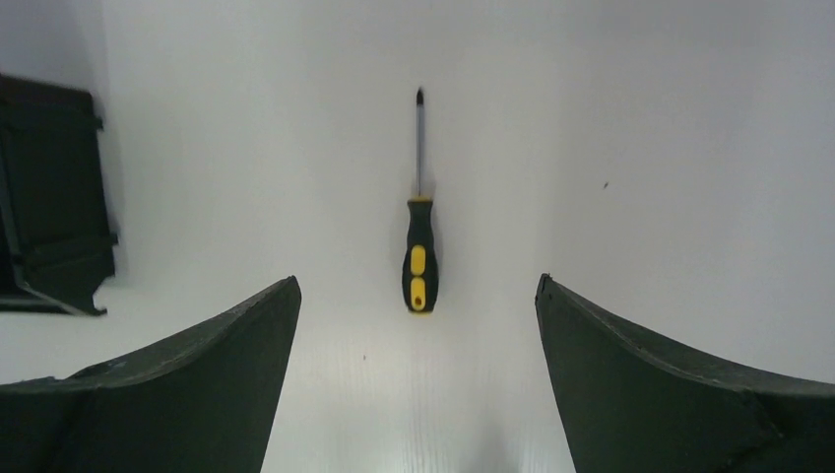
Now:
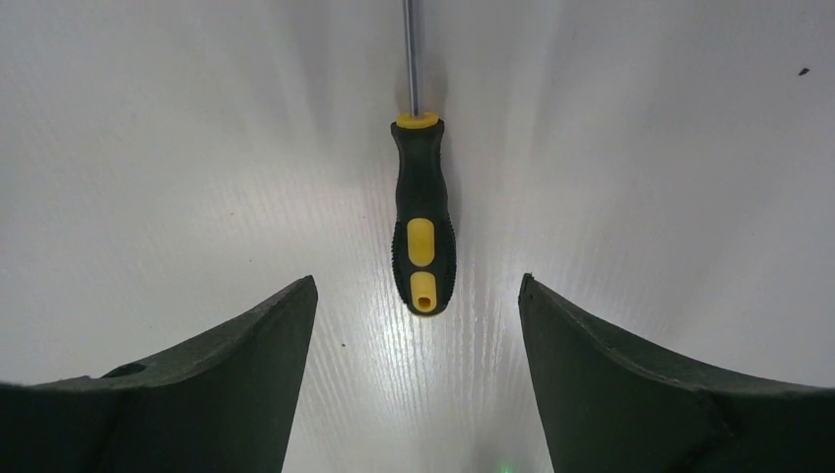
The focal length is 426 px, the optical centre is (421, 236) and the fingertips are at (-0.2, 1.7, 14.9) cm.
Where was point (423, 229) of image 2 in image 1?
[419, 251]
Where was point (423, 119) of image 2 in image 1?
[423, 197]
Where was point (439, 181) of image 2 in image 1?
[430, 231]
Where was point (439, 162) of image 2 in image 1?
[430, 221]
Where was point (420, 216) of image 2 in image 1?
[418, 243]
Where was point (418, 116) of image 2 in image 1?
[421, 196]
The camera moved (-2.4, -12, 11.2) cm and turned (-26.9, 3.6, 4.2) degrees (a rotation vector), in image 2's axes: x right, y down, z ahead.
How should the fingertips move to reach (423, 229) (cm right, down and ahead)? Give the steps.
Same point in image 1: (419, 251)
Lens distortion: small
Corrected for the turn = (419, 251) rotated by (26.9, -3.6, -4.2) degrees = (383, 40)
Parallax in y = 40 − 229 = -189 px
Pixels from centre = 40 − 236 = -196 px
Depth = (focal length × move down − pixels from centre × move ahead) / parallax = (426 × (-12) − (-196) × 11.2) / (-189) = (-5112 − (-2195.2)) / (-189) = -2916.8 / (-189) = 15.4 cm
Right of the camera = (x − centre x) × depth / focal length = (423 − 421) × 15.4 / 426 = 0.1 cm
Down from the camera = (y − centre y) × depth / focal length = (229 − 236) × 15.4 / 426 = -0.3 cm
Offset = (right, down, depth) − fingertips = (0.1, -0.3, 15.4) − (-0.2, 1.7, 14.9) = (0.3, -2.0, 0.5) cm
Between the fingers? no
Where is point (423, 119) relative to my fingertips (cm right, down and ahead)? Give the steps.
Same point in image 1: (423, 197)
Lens distortion: small
Corrected for the turn = (423, 197) rotated by (26.9, -3.6, -4.2) degrees = (382, -31)
Parallax in y = -31 − 119 = -150 px
Pixels from centre = -31 − 236 = -267 px
Depth = (focal length × move down − pixels from centre × move ahead) / parallax = (426 × (-12) − (-267) × 11.2) / (-150) = (-5112 − (-2990.4)) / (-150) = -2121.6 / (-150) = 14.1 cm
Right of the camera = (x − centre x) × depth / focal length = (423 − 421) × 14.1 / 426 = 0.1 cm
Down from the camera = (y − centre y) × depth / focal length = (119 − 236) × 14.1 / 426 = -3.9 cm
Offset = (right, down, depth) − fingertips = (0.1, -3.9, 14.1) − (-0.2, 1.7, 14.9) = (0.3, -5.6, -0.8) cm
Between the fingers? no
